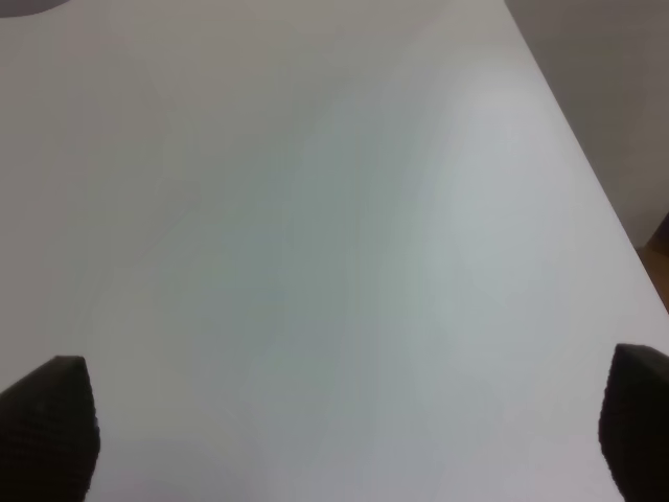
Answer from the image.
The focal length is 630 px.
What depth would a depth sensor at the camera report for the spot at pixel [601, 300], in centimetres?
46.5

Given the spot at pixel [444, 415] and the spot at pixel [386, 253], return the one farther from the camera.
spot at pixel [386, 253]

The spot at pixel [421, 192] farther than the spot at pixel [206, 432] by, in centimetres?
13.9

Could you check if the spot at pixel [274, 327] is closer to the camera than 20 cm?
no

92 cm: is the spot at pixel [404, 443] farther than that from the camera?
no

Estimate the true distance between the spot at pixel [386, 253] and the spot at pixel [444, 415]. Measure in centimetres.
13.2

